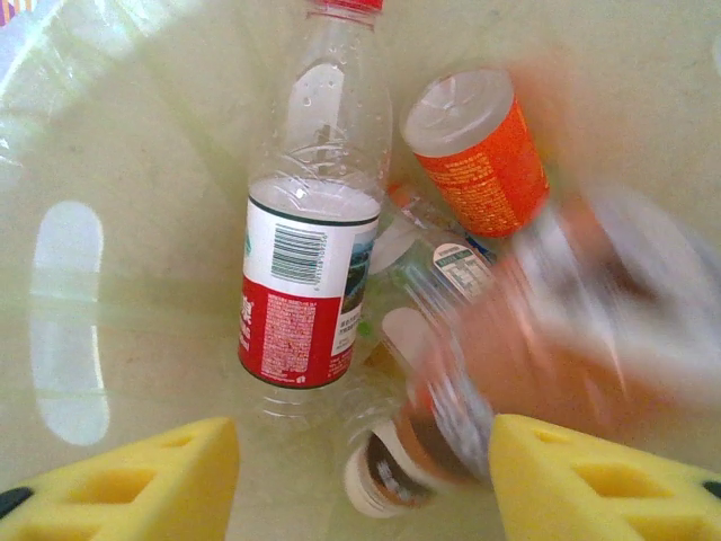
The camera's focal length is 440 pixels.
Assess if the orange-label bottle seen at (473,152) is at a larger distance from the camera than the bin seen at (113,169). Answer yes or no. Yes.
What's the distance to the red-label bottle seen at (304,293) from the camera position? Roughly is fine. 20 cm or so.
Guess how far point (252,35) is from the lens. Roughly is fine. It's about 18 cm away.
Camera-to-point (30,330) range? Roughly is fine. Its depth is about 14 cm.
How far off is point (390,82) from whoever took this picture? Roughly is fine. Approximately 22 cm.
